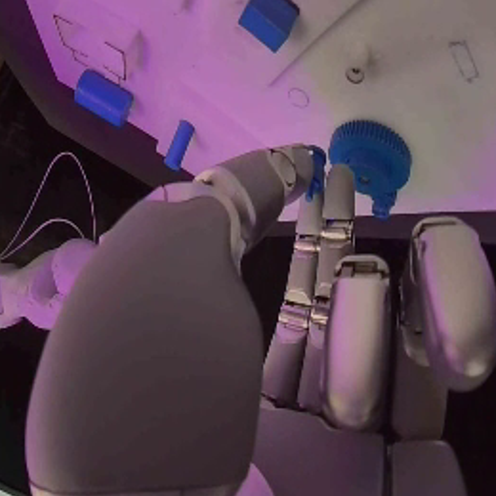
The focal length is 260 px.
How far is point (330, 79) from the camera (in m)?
0.134
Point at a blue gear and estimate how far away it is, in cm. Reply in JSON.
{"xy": [376, 155], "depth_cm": 14.8}
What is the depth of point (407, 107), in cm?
12.2
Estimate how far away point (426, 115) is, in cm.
11.8
